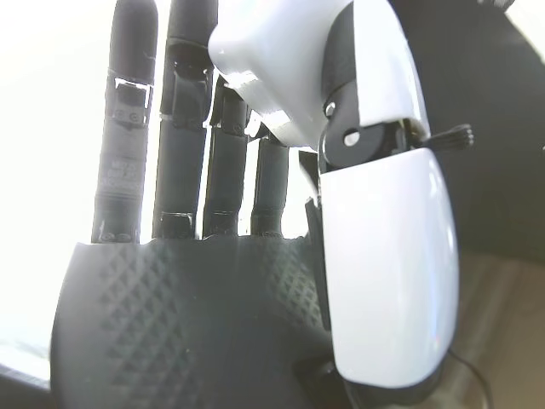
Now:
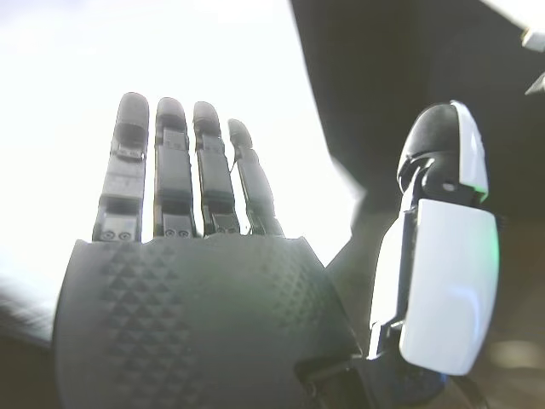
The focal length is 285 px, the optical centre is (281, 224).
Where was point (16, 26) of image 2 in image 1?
out of view
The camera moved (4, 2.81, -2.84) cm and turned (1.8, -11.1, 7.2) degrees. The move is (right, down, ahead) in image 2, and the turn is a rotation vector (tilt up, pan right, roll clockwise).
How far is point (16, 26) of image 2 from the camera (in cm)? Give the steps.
Same point in image 1: out of view, so can't triangulate
Depth ~ 31.1 cm
